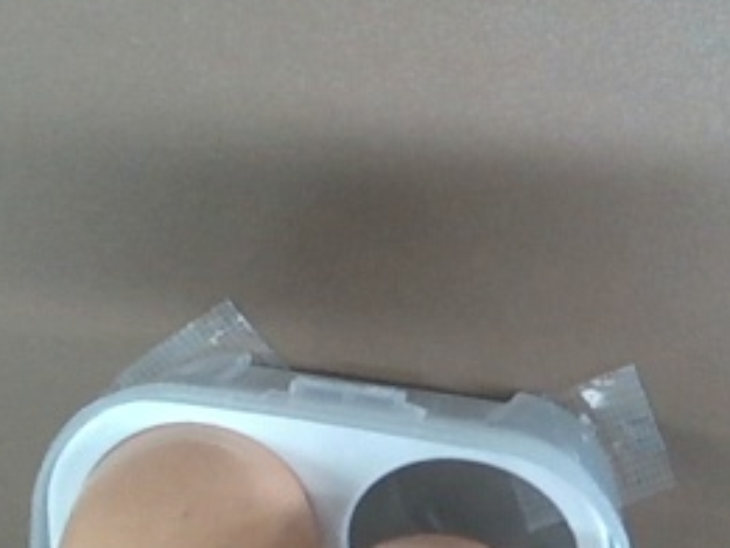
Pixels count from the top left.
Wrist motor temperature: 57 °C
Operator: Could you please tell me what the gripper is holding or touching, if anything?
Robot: No gripper can be seen in this picture, so nothing is visibly being held or touched by one.
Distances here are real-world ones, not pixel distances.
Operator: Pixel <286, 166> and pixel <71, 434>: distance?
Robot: roughly 63 mm
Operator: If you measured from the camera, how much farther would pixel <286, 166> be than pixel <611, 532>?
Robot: roughly 33 mm
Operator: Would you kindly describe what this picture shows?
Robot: A pale plastic holder with round openings, containing what look like brown eggs, sits against a plain brownish-grey surface with pieces of clear tape at its corners.
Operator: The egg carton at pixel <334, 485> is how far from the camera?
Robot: roughly 184 mm
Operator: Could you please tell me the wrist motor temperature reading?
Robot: 57 °C
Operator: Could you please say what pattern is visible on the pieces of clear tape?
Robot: A fine grid pattern
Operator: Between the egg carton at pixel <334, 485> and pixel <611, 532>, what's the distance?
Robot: roughly 48 mm
